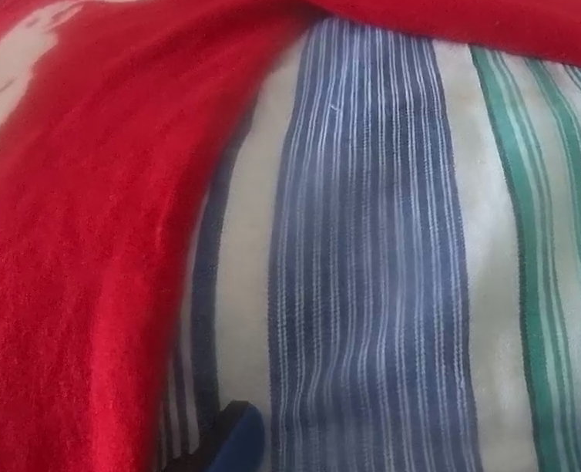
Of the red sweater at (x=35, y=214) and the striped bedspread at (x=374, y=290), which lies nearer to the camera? striped bedspread
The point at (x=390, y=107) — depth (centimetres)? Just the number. 15.8
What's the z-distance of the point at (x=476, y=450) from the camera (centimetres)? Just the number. 9.4
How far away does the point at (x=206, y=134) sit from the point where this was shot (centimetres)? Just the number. 15.8
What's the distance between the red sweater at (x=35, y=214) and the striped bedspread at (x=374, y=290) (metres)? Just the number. 0.121
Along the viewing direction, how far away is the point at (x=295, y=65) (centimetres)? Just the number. 18.3
